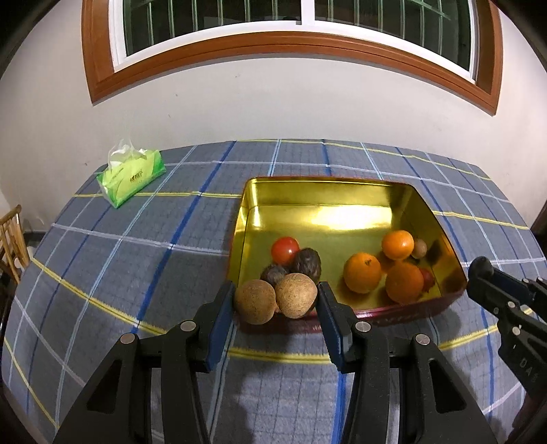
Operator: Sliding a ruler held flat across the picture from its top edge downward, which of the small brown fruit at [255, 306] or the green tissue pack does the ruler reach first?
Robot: the green tissue pack
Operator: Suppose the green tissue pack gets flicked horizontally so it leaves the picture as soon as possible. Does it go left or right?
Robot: left
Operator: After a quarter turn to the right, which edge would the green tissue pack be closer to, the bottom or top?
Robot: top
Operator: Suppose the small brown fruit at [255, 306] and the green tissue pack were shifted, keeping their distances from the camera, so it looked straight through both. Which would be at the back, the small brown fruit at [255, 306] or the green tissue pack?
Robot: the green tissue pack
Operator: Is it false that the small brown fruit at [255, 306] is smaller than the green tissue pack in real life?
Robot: no
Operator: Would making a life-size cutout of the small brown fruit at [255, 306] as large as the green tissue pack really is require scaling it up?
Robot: yes
